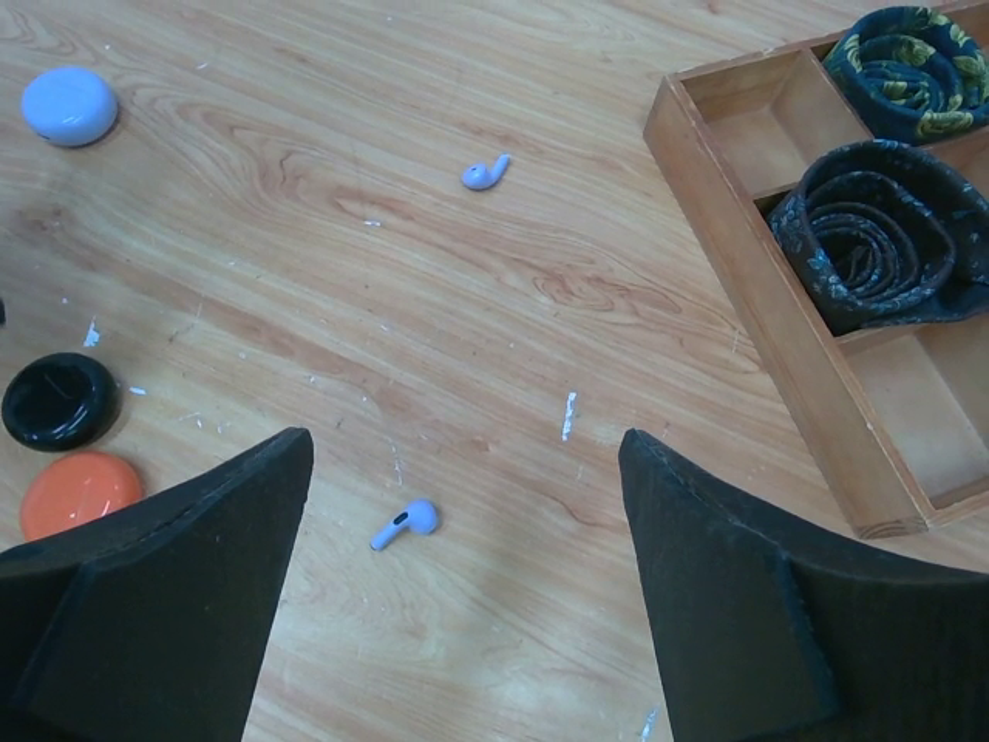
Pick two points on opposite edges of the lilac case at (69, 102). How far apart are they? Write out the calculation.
Actual size ~ 4.9 cm
Opposite edges: (69, 67), (69, 147)
Size in pixels = 147 - 67 = 80 px
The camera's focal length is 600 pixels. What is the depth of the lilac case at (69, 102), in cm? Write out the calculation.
Depth = focal length * actual size / size in pixels = 600 * 4.9 / 80 = 36.8 cm
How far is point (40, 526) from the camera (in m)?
0.26
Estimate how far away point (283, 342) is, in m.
0.32
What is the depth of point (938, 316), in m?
0.26
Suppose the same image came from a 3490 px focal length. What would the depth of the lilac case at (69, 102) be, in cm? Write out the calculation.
Depth = focal length * actual size / size in pixels = 3490 * 4.9 / 80 = 213.8 cm
